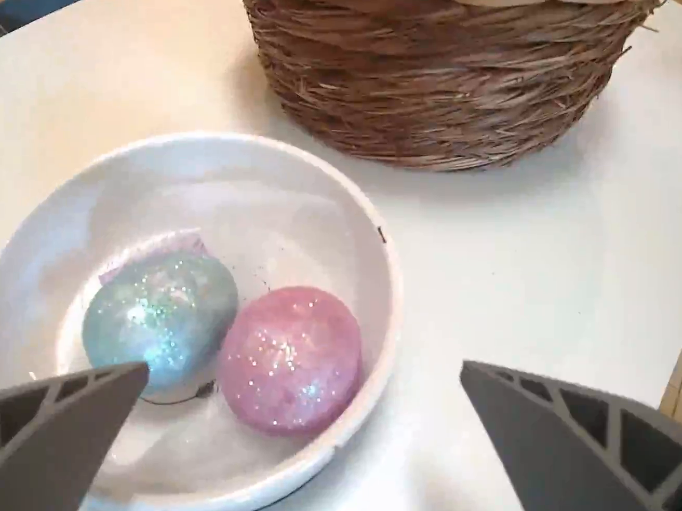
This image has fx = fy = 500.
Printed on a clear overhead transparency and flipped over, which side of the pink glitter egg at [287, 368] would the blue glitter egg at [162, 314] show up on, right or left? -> right
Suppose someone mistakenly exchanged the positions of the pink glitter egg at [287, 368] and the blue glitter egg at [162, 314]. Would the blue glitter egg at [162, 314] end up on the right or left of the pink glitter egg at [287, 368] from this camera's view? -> right
